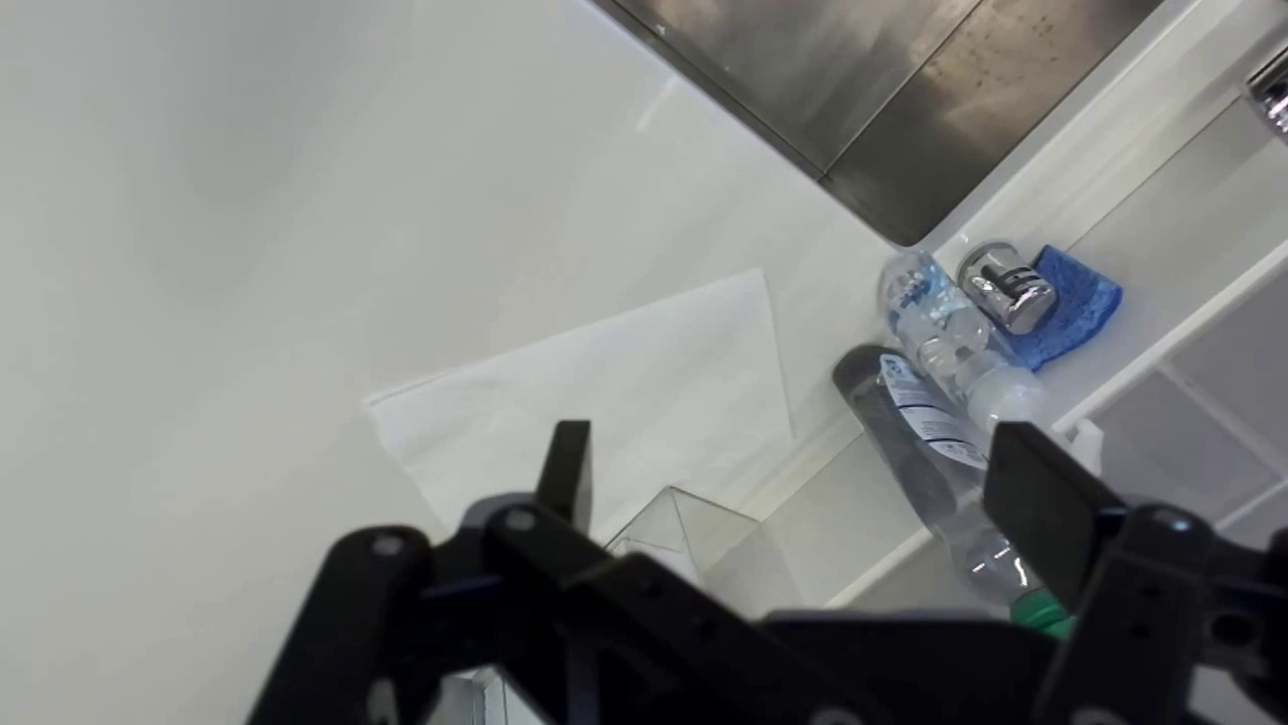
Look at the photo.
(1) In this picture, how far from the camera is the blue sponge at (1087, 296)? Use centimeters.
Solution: roughly 49.0 centimeters
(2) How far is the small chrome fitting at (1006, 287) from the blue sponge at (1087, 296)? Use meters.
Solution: roughly 0.051 meters
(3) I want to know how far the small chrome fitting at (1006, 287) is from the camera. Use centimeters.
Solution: roughly 49.5 centimeters
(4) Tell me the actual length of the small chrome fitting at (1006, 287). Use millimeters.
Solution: roughly 66 millimeters
